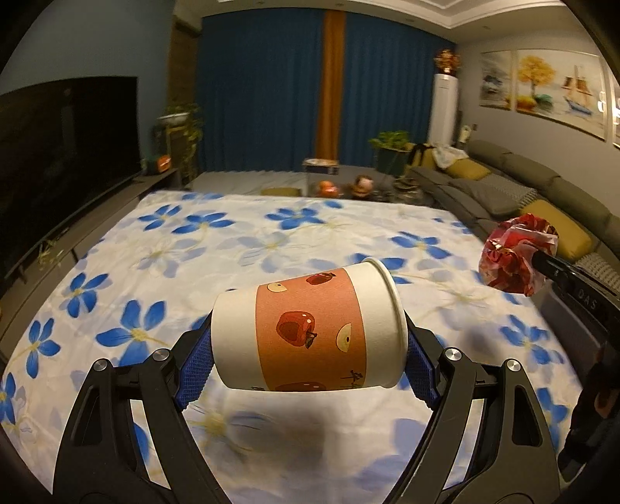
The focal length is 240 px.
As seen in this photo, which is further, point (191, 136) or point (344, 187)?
point (191, 136)

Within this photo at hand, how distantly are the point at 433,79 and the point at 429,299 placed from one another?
3.57 m

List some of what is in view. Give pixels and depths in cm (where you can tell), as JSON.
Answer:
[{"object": "flowered tablecloth", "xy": [232, 248], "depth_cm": 33.5}, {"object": "wrapper", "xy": [515, 256]}, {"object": "television", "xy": [58, 163]}, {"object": "paper cup", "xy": [306, 329], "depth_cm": 8.9}]

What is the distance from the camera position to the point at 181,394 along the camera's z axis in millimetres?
58

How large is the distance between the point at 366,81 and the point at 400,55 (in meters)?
0.69

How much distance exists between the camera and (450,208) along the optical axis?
1.57 meters

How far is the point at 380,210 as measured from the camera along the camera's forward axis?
0.49 meters

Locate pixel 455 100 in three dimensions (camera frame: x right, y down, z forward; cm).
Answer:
(196.9, -194.2, 222.5)

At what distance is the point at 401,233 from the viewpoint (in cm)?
40.9

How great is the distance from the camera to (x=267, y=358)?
87 millimetres

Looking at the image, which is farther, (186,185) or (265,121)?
(265,121)

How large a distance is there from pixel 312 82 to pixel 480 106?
218.4 cm

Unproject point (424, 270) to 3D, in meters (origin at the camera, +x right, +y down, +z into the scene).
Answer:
(0.172, 0.035, 0.316)

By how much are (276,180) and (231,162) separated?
80.8cm

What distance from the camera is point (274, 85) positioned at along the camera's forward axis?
2.46m

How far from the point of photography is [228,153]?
9.493ft

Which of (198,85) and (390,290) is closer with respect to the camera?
(390,290)

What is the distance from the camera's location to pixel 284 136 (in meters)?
2.82
